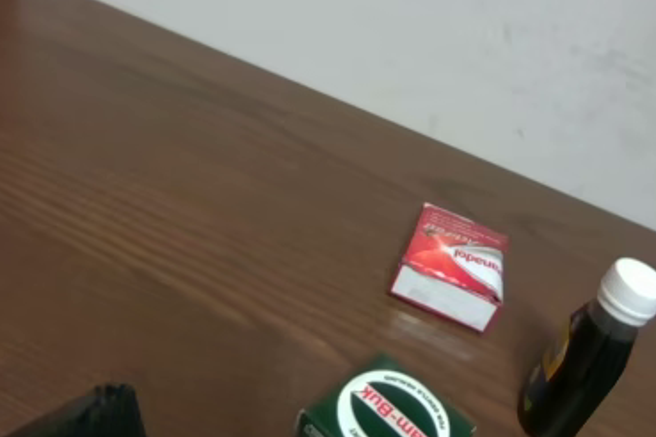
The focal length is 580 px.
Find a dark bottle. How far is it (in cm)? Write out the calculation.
Location: (578, 372)
Opposite edges: (565, 333), (621, 374)
Apparent size = √((621 - 565)² + (374 - 333)²) = 69 px
Real size ≈ 3.4 cm
Distance = focal length · real size / apparent size = 580 · 3.4 / 69 = 28.6 cm
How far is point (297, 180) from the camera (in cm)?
46.4
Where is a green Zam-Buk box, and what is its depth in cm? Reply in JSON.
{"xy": [381, 434], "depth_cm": 25.8}
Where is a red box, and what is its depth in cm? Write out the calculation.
Location: (452, 272)
Opposite edges: (408, 249), (502, 286)
Apparent size = √((502 - 408)² + (286 - 249)²) = 101 px
Real size ≈ 6.5 cm
Distance = focal length · real size / apparent size = 580 · 6.5 / 101 = 37.3 cm
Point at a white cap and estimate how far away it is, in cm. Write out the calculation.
Location: (633, 285)
Opposite edges: (613, 317), (649, 268)
Apparent size = √((649 - 613)² + (317 - 268)²) = 61 px
Real size ≈ 3.1 cm
Distance = focal length · real size / apparent size = 580 · 3.1 / 61 = 29.5 cm
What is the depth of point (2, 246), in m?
0.311
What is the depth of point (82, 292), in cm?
30.3
